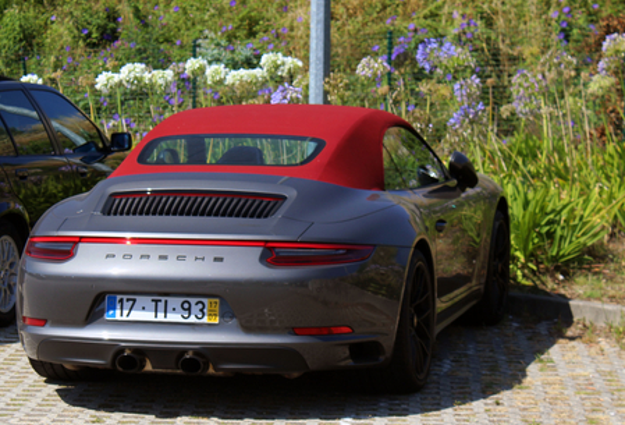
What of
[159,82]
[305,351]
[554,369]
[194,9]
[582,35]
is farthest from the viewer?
[194,9]

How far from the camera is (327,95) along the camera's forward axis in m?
10.7

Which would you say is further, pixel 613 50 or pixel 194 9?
pixel 194 9

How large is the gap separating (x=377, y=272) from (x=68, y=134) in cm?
411

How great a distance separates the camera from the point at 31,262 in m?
5.39

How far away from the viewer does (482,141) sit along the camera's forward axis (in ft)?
36.8

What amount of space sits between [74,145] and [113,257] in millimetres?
3687

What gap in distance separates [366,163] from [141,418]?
177 centimetres

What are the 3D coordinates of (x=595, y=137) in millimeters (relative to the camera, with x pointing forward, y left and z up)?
(10719, -2715, 722)

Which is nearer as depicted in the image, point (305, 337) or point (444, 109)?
point (305, 337)

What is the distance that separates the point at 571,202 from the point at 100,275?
464 cm

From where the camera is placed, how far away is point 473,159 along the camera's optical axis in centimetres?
1032

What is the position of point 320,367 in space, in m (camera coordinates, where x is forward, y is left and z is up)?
(5.13, -0.04, -0.72)

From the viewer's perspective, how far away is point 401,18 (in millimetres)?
18154

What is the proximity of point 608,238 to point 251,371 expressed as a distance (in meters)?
4.90

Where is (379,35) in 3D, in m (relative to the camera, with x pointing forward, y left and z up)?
(17.27, -1.04, 2.75)

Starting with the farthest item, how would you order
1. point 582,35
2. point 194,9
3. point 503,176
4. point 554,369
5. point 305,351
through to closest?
point 194,9, point 582,35, point 503,176, point 554,369, point 305,351

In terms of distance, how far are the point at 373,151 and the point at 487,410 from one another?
1.51 m

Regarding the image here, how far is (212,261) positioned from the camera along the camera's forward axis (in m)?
5.01

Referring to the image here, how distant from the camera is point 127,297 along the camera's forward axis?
5.10 metres

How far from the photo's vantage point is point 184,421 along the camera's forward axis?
5250 mm

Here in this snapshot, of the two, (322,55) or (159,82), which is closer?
(322,55)

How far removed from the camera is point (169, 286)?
5003 mm
